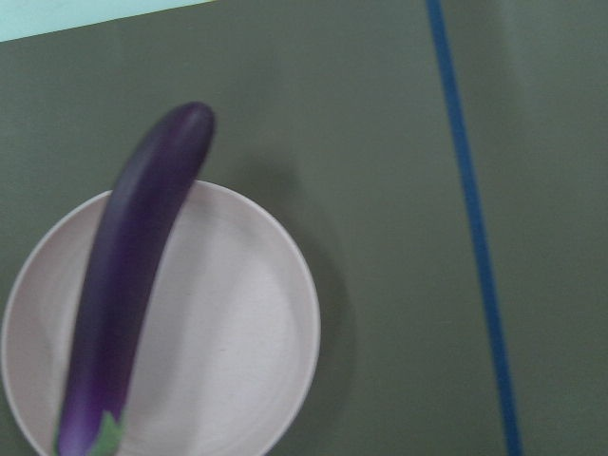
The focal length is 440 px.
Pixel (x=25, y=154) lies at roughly 12.2 inches from the camera.
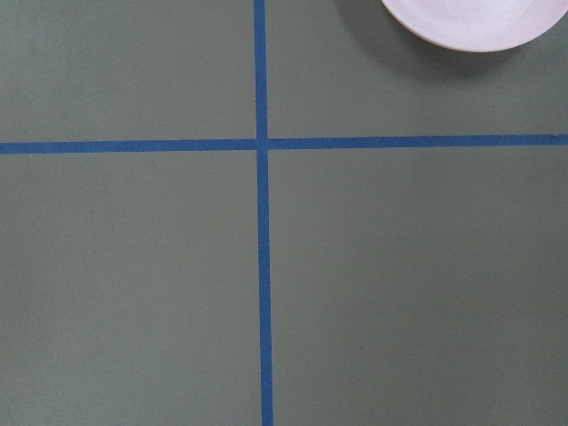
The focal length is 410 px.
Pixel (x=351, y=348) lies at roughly 14.7 inches from the camera.
